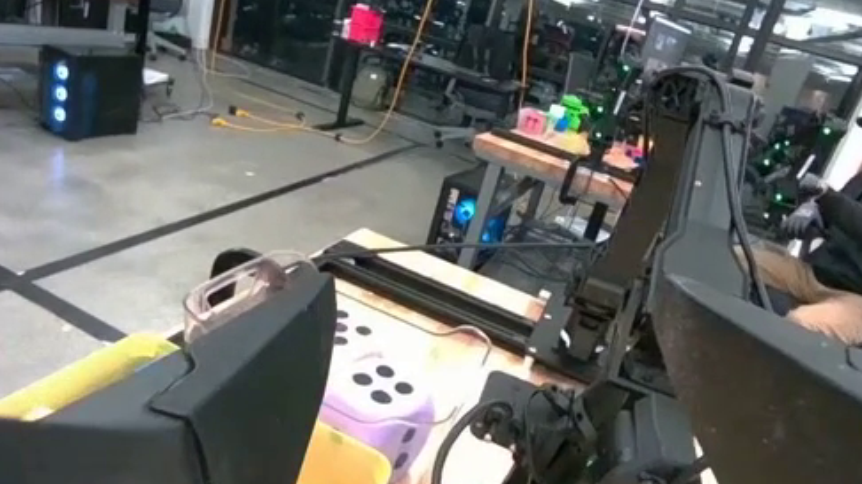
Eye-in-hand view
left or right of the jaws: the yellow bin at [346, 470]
Pretty sure it's left.
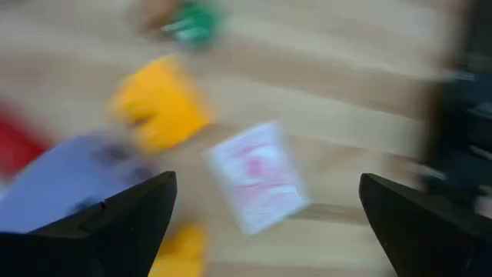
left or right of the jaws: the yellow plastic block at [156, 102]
Pretty sure it's left.
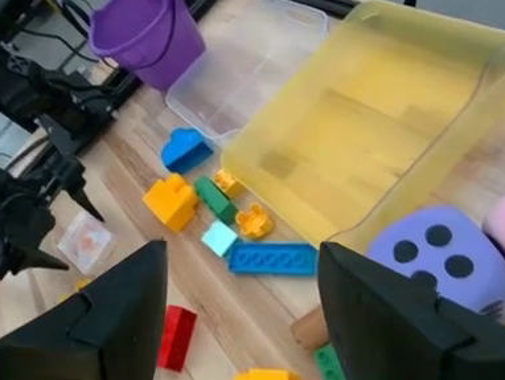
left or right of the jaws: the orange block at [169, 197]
Pretty sure it's left.
